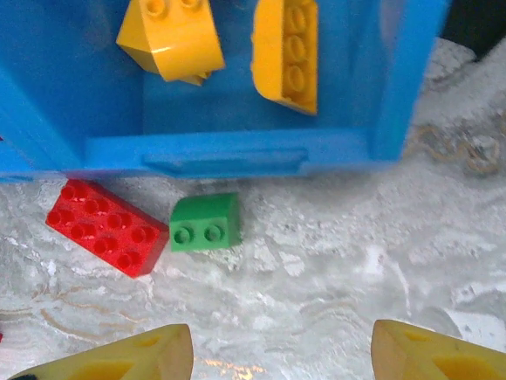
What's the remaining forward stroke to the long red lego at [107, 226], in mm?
The forward offset of the long red lego at [107, 226] from the gripper's fingertips along the gripper's axis is 98 millimetres.

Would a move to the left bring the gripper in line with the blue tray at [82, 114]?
yes

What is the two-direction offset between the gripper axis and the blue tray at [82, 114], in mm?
Aligning the claw with the blue tray at [82, 114] in the gripper frame takes 90 millimetres to the left and 46 millimetres up.

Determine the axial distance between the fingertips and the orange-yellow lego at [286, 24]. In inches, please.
The gripper's remaining advance to be level with the orange-yellow lego at [286, 24] is 5.2 inches.

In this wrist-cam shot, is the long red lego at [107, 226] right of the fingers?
no

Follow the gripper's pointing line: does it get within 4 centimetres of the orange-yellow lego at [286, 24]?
no

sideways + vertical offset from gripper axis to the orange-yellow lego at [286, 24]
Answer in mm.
Aligning the claw with the orange-yellow lego at [286, 24] in gripper coordinates takes 4 millimetres to the right and 84 millimetres up.

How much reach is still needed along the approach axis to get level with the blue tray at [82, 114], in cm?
Only counting the approach direction, the blue tray at [82, 114] is forward of the fingertip plane by 8.8 centimetres.

